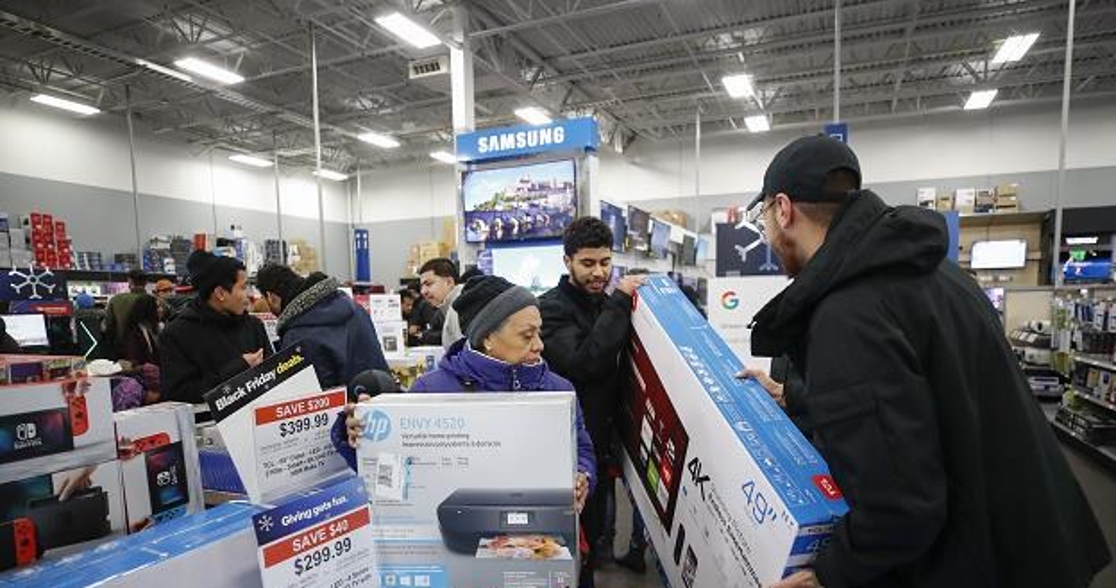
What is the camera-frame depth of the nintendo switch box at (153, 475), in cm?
147.1
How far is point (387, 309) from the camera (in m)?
5.562
